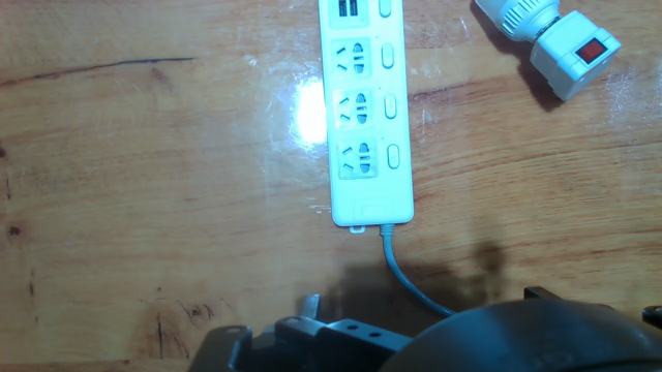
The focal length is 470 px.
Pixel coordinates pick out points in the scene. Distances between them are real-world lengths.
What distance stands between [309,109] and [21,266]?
0.982 feet

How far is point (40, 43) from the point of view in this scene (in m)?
0.422

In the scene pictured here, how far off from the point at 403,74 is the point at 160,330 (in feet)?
1.029

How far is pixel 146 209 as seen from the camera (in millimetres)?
426

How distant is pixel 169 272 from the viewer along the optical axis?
42.7 centimetres

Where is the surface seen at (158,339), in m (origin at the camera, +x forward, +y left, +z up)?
(0.428, 0.163, -0.138)

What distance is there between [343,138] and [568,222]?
0.714 feet

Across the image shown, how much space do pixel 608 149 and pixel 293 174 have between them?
285 mm

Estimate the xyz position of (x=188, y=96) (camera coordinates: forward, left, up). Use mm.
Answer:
(423, 134, 82)

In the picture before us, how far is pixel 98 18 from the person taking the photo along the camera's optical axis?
1.382 ft

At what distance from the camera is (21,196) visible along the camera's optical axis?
426mm

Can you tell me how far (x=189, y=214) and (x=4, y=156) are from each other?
176 mm

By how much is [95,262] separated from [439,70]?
14.03 inches

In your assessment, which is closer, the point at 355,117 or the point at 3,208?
the point at 355,117

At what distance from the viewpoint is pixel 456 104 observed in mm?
422

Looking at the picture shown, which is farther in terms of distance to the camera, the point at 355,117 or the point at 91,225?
the point at 91,225

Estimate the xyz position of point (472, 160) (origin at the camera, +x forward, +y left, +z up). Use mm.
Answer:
(423, -121, 25)

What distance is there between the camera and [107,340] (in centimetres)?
42.9

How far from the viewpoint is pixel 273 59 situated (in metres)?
0.422

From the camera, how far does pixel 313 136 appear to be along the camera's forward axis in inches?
16.66
